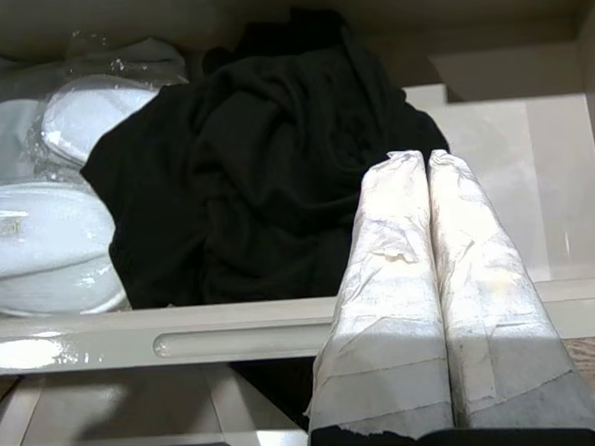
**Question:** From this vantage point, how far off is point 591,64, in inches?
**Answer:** It's about 17.4in away.

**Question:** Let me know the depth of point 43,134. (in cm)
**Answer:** Point 43,134 sits about 52.1cm away.

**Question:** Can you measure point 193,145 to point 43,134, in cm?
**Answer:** roughly 18.4cm

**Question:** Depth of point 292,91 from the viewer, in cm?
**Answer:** Estimated at 37.5cm.

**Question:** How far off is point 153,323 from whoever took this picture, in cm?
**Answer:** It's about 29.8cm away.

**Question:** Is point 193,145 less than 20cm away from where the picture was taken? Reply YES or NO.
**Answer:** NO

